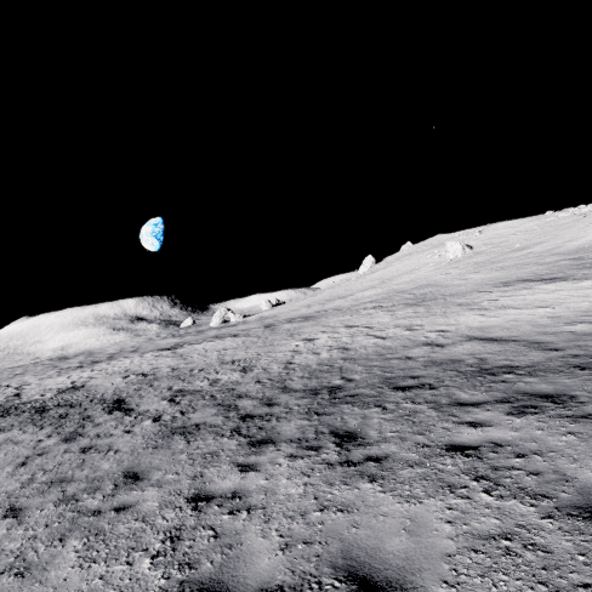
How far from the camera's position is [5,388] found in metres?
33.5

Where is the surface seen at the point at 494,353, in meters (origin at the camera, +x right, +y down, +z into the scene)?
(6.17, 1.77, 11.92)

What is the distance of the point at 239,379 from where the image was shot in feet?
54.0

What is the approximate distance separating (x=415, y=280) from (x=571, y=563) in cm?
4253

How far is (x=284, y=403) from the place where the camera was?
11.2 m

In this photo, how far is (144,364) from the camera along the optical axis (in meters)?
29.3

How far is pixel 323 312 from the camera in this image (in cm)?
4066

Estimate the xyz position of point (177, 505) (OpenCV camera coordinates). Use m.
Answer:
(-1.78, 3.16, 6.35)

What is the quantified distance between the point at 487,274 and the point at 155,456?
31.3 m

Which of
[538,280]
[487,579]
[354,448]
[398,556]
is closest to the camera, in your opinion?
[487,579]

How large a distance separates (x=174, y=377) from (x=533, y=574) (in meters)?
18.9

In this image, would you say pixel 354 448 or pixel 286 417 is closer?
pixel 354 448

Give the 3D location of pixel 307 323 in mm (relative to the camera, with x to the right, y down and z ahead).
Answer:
(1055, 2228, 32962)

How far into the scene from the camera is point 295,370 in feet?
52.0

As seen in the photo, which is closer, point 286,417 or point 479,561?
point 479,561

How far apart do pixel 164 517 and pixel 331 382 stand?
717 cm

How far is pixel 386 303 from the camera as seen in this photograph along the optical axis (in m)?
32.5

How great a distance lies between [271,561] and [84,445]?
8.39 meters

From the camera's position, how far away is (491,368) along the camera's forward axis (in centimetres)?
1048

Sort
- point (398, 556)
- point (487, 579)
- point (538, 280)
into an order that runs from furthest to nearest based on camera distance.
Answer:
1. point (538, 280)
2. point (398, 556)
3. point (487, 579)

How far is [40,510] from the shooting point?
23.9 feet

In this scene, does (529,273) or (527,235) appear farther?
(527,235)

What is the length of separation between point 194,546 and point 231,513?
0.70 meters
